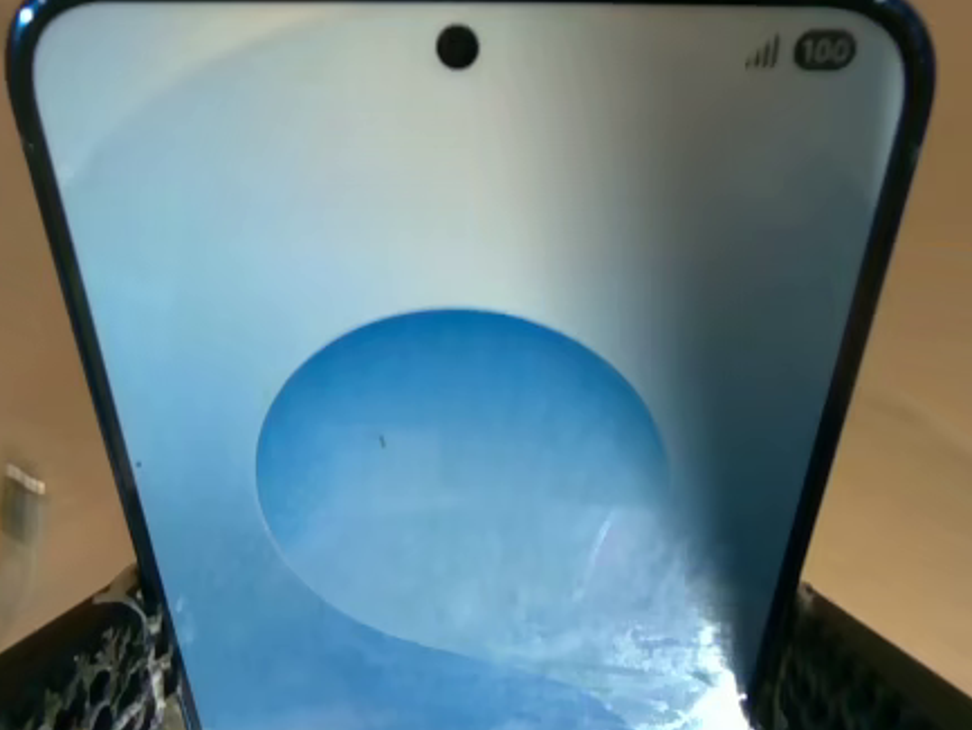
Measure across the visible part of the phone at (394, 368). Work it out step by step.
Real size ≈ 7.9 cm
Edges: (86, 368), (856, 368)
Apparent size = 856 - 86 = 770 px
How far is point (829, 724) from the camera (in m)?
0.079
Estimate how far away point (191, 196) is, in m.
0.067
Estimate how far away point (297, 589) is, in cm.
8.8
